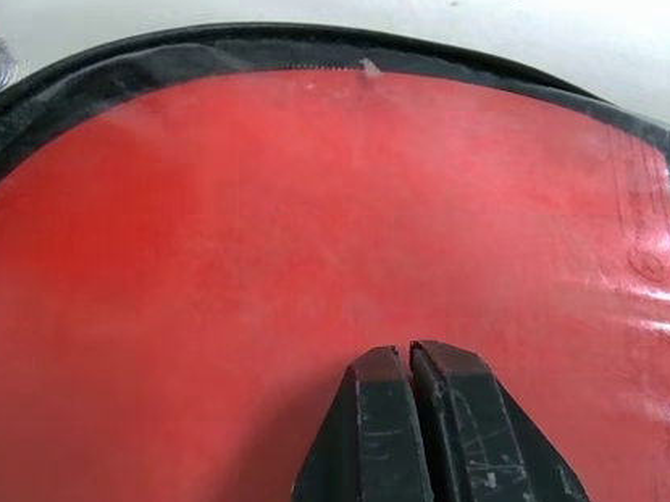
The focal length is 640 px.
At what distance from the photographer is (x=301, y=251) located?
0.125 metres

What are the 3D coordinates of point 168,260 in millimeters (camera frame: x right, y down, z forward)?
(-31, 2, 118)

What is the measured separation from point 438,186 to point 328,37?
53 mm

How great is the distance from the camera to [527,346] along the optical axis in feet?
0.378

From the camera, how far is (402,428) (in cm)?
7.0

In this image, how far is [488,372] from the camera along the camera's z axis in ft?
0.264

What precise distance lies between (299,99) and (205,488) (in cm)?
9.4

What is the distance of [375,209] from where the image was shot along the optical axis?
5.32 inches

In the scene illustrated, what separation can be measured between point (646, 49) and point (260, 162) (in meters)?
0.168

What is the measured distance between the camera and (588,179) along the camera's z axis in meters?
0.146

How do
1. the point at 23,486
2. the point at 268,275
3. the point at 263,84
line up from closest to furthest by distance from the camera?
1. the point at 23,486
2. the point at 268,275
3. the point at 263,84

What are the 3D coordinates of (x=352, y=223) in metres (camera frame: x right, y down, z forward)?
(0.004, -0.005, 0.132)

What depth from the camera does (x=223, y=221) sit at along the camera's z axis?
0.127m

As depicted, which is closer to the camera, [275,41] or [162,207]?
[162,207]

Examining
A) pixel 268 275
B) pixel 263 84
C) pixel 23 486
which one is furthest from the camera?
pixel 263 84

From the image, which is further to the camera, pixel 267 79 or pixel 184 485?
pixel 267 79

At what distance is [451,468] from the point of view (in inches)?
2.56

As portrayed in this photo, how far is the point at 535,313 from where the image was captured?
120 millimetres

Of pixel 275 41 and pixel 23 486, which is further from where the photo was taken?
pixel 275 41

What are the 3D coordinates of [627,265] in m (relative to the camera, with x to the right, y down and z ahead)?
(0.060, 0.003, 0.131)

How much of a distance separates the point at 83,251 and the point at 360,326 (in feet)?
0.172

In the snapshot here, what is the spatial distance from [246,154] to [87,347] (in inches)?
2.17

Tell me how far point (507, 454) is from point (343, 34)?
0.415ft
